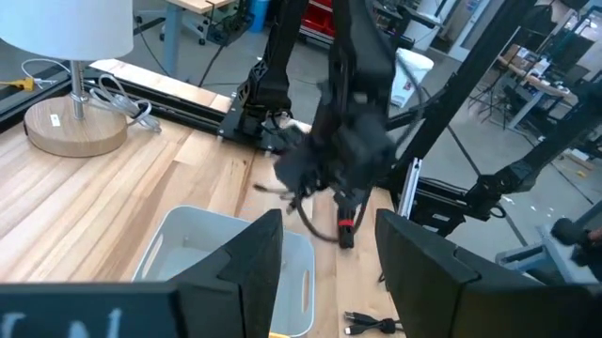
Which direction, right or left, gets the lamp located at x=76, y=31 over to the grey bin located at x=195, y=230? right
On the screen, to get to the lamp located at x=76, y=31, which vertical direction does the grey bin located at x=195, y=230 need to take? up
